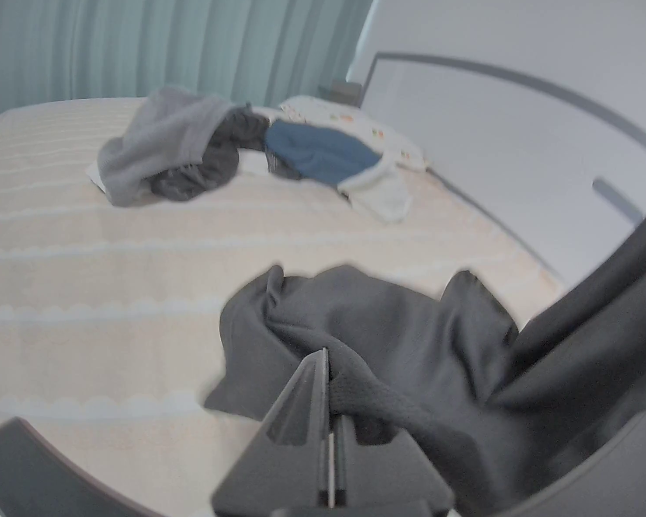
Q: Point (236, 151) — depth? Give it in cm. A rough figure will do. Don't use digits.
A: thirty-four centimetres
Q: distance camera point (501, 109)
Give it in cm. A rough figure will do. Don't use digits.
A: forty-eight centimetres
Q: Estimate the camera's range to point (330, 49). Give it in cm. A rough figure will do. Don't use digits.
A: one hundred eleven centimetres
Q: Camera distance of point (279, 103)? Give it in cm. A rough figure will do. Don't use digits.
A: one hundred twenty-six centimetres
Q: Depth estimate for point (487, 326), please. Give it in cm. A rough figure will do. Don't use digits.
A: twenty-two centimetres
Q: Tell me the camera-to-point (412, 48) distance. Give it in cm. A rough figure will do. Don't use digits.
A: seventy-four centimetres
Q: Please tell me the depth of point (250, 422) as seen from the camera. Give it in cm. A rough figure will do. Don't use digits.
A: twelve centimetres
